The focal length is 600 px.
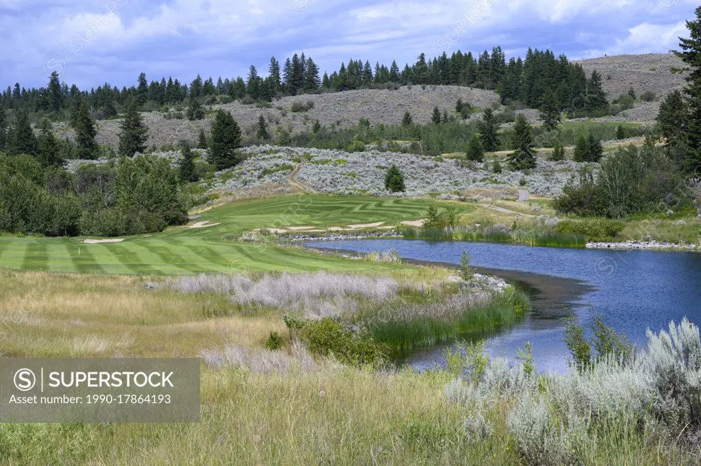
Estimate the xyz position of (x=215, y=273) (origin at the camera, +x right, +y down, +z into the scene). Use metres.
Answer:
(-4.92, 1.47, 21.84)

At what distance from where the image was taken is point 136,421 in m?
5.97

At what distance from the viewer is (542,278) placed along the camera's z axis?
28125mm

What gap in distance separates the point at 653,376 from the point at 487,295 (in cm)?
1444

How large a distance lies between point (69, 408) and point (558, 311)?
18235 mm

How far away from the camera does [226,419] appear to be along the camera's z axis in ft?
19.3

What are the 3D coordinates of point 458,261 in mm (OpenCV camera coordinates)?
(6018, 1605, 33469)

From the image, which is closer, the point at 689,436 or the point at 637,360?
the point at 689,436

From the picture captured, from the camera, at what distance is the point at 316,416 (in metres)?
5.95

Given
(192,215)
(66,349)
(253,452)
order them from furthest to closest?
(192,215) → (66,349) → (253,452)

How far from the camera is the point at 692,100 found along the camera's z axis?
48594 millimetres

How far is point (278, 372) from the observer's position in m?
8.69

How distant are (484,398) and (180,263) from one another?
1970cm

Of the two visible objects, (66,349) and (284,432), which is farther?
(66,349)

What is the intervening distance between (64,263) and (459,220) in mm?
31014

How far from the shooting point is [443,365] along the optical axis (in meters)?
14.1

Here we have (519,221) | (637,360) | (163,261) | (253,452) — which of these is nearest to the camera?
(253,452)

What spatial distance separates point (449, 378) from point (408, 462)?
14.1 feet

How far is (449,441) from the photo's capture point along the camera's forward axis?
16.9 ft

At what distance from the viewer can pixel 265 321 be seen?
1573cm

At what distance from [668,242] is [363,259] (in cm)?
1965

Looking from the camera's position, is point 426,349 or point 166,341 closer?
point 166,341

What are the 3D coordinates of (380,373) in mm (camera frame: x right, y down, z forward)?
(462, 2186, 9297)
